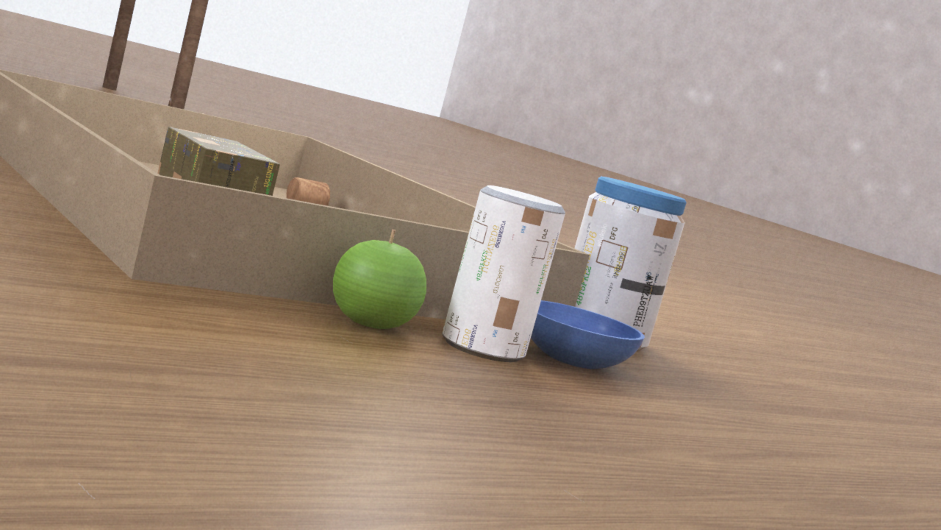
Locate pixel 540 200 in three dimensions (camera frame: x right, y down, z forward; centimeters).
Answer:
(5.3, -4.8, 87.3)

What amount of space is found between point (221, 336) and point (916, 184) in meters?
3.695

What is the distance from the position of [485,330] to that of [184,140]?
466 mm

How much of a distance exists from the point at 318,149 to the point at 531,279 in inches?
26.93

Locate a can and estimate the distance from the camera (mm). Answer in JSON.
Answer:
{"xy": [503, 274], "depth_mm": 852}

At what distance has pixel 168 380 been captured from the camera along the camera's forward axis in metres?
0.617

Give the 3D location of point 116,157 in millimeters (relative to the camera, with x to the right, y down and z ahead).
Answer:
(-267, -81, 881)

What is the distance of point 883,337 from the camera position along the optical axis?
5.499 feet

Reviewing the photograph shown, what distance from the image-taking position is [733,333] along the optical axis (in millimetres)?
1322

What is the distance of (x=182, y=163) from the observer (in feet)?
3.830

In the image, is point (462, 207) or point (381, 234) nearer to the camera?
point (381, 234)

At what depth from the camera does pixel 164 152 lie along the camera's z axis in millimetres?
1224

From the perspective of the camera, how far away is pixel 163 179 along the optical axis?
2.661 feet

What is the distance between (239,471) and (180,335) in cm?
21.2

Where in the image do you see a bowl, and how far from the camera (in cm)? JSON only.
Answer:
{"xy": [581, 341], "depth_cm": 89.3}

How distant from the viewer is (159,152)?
1413mm

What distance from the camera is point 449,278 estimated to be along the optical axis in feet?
3.154

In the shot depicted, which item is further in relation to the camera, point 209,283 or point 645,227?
point 645,227

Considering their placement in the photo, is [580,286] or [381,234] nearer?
[381,234]
